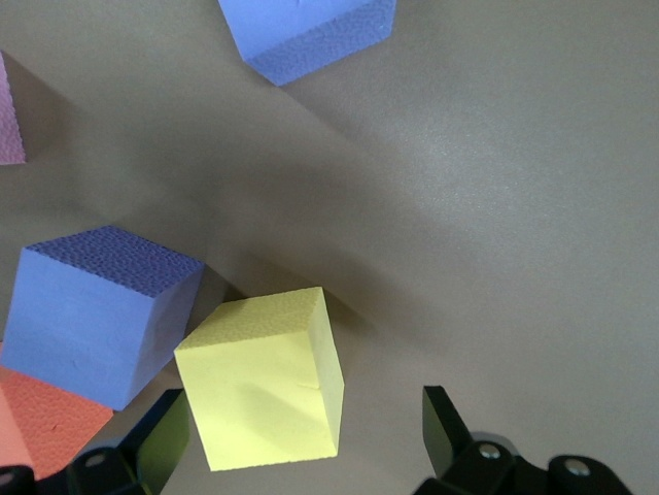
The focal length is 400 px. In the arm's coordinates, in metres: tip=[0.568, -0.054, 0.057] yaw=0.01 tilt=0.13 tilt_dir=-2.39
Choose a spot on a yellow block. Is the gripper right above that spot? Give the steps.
Yellow block: at (263, 393)
Going straight down, the gripper lands at: (307, 387)
Error right in the image ≈ -0.019 m
Error up in the image ≈ -0.003 m
Image right, in the arm's axes = (cos(yaw), sin(yaw)) = (cos(0.01), sin(0.01)) = (1.000, 0.010)
Image up, in the arm's axes = (-sin(yaw), cos(yaw)) = (-0.010, 1.000)
Move = error right × image right + error up × image up = -0.019 × (1.000, 0.010) + (-0.003) × (-0.010, 1.000) = (-0.019, -0.003) m
Goal = tip + move = (0.568, -0.054) + (-0.019, -0.003) = (0.549, -0.057) m
Length of the move = √((-0.019)² + (-0.003)²) = 0.019 m
Lined up (within 0.02 m)? 0.019 < 0.02, so yes
